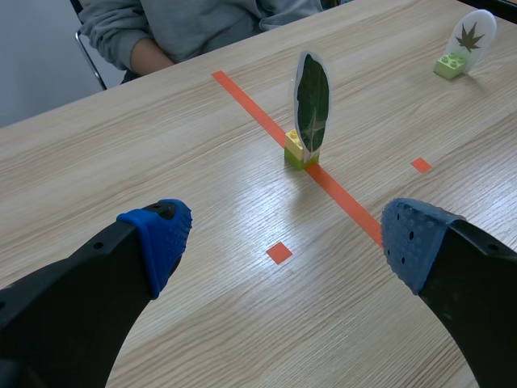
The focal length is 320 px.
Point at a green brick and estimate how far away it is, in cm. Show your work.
Position in the image: (449, 66)
Edge pixels: (438, 60), (462, 72)
Size in pixels = sqrt((462 - 438)^2 + (72 - 60)^2) = 27 px
Actual size: about 4.2 cm
Distance from the camera = focal length * actual size / size in pixels = 320 * 4.2 / 27 = 49.8 cm
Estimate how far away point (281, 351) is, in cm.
27.5
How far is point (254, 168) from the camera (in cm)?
39.3
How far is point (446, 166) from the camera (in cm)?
38.8
